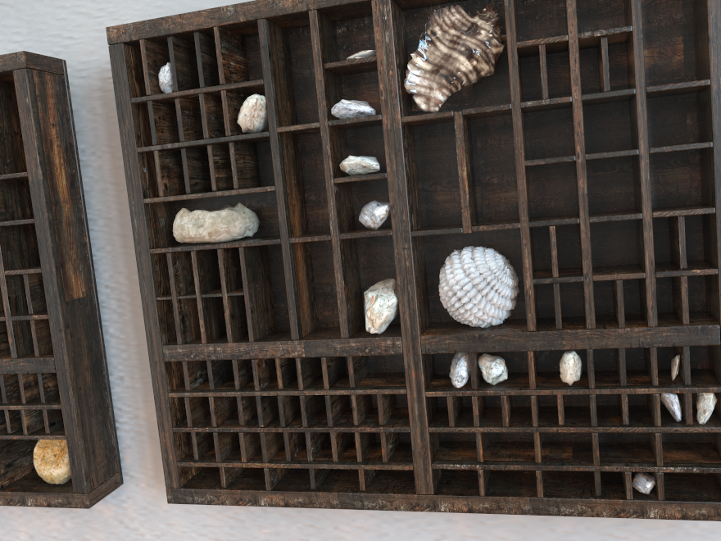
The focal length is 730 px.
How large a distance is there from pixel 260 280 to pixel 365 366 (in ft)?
0.38

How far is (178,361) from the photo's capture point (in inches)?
25.5

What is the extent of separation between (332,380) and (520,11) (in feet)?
1.07

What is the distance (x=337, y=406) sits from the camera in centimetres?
61

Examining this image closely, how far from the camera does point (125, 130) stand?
1.99ft

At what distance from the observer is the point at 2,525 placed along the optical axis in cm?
77

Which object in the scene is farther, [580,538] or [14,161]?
[14,161]

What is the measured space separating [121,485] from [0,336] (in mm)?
188

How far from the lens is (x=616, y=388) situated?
1.74 feet

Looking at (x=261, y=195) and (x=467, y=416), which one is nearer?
(x=467, y=416)

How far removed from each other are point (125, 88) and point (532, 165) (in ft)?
1.10

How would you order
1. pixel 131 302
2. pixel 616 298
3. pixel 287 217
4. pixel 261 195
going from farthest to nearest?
1. pixel 131 302
2. pixel 261 195
3. pixel 287 217
4. pixel 616 298

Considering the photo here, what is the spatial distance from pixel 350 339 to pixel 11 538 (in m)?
0.47

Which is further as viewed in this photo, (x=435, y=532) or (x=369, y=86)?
(x=435, y=532)

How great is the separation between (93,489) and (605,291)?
49 centimetres

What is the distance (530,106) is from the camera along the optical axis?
1.71 ft

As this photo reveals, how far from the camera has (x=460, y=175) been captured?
54 centimetres

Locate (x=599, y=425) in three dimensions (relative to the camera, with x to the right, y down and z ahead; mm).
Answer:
(177, 115, 541)

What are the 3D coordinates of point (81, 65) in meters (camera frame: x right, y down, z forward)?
(-0.27, -0.20, 0.70)

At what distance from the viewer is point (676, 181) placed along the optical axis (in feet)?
1.80

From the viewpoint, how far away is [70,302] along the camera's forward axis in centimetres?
66

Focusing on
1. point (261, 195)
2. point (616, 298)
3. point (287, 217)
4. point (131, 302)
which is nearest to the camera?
point (616, 298)

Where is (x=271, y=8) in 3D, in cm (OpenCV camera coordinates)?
(-7, -20, 56)
